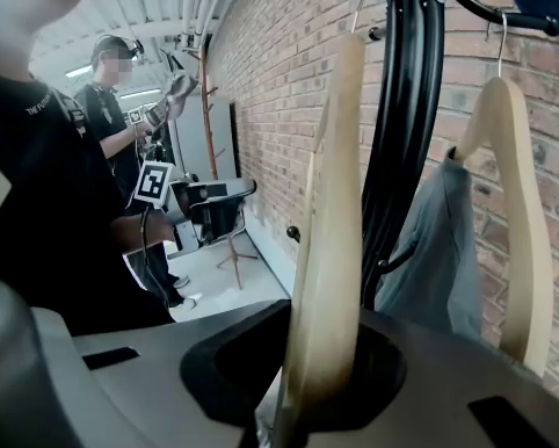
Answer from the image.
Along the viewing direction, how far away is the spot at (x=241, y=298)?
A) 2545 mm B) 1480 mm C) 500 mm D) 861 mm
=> B) 1480 mm
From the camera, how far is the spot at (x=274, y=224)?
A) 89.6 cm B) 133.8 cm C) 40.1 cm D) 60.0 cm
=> B) 133.8 cm
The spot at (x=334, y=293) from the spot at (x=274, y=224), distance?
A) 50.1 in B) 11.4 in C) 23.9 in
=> A) 50.1 in
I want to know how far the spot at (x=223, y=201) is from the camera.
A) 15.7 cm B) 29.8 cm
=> B) 29.8 cm
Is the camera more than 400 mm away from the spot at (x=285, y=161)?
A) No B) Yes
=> B) Yes
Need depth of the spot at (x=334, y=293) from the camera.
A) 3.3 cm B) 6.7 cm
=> B) 6.7 cm
